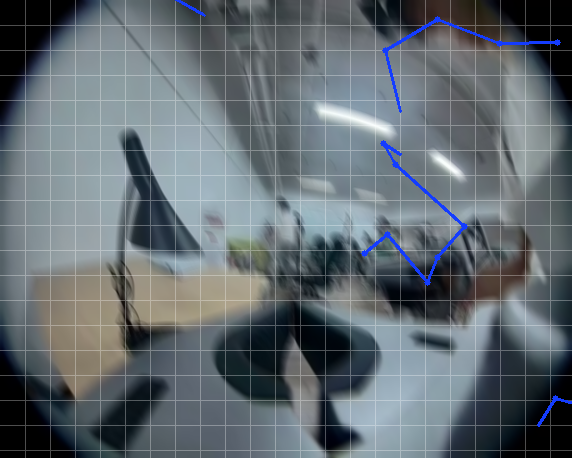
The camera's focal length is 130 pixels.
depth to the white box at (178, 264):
0.6 metres
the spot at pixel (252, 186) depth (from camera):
3.4 metres
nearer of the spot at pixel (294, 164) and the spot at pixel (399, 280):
the spot at pixel (399, 280)
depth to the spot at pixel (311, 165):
4.8 metres
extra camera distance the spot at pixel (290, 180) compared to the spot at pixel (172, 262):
4.3 metres
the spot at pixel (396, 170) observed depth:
3.6 metres
